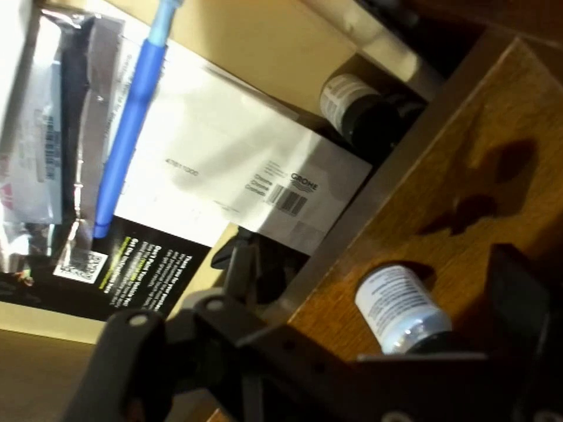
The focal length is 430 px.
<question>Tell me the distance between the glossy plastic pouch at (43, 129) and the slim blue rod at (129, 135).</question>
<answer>42 millimetres</answer>
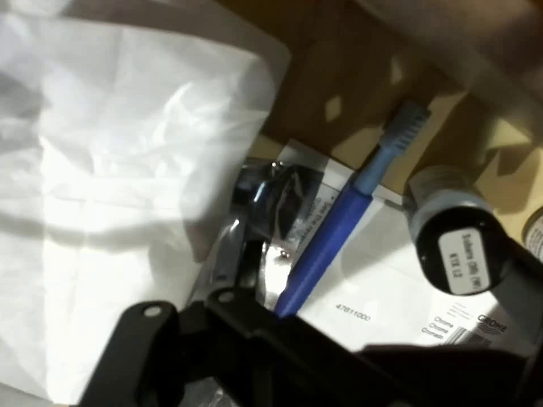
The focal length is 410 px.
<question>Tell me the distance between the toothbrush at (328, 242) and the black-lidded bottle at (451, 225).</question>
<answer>51 millimetres</answer>
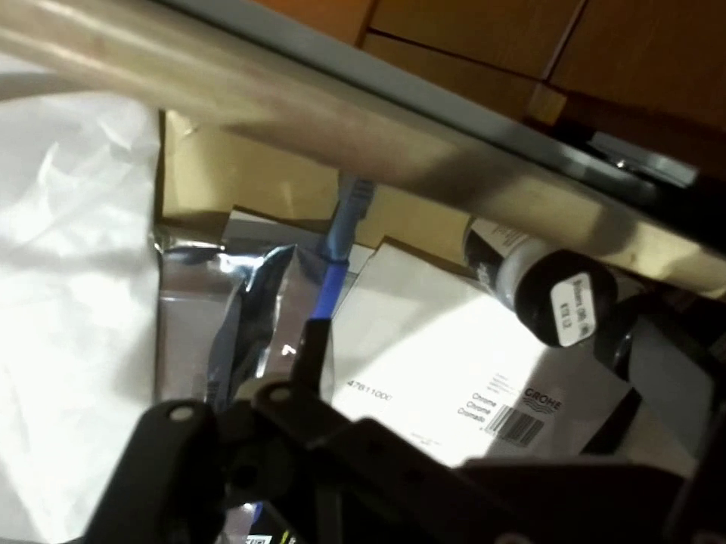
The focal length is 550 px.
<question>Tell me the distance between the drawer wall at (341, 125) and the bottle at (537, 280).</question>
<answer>95 millimetres</answer>
